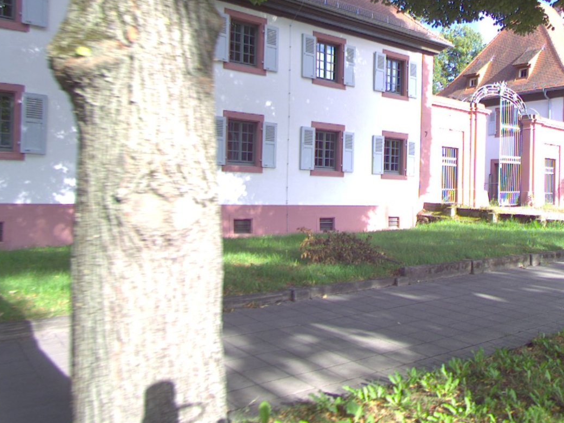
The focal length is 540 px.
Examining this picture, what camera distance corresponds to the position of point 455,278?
805 cm

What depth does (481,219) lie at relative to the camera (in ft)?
58.6

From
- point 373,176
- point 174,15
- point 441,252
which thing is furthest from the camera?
point 373,176

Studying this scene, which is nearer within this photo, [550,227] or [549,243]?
[549,243]

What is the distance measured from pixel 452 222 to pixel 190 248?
1020 centimetres

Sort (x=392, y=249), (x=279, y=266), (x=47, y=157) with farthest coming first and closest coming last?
(x=47, y=157) > (x=392, y=249) > (x=279, y=266)

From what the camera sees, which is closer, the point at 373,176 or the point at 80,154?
the point at 80,154

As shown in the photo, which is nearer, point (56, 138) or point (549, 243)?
point (549, 243)

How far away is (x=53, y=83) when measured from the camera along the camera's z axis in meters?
13.6

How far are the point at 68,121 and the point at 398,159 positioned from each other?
1175 cm

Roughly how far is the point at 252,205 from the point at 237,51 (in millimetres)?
14359

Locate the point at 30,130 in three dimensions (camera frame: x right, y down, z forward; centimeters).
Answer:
(-580, -183, 1334)

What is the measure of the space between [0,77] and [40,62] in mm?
914

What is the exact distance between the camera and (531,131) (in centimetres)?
2522

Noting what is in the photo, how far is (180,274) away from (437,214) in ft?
46.7

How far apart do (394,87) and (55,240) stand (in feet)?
46.3

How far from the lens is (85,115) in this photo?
14.0 m

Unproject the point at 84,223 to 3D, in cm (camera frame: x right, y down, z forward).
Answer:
(-481, 26, 1402)

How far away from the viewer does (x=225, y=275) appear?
751cm

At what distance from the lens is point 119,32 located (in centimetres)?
197

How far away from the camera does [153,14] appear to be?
2.03m

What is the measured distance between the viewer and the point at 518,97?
97.3 feet

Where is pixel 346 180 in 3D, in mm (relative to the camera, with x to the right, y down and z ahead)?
(2285, -1018, 18569)
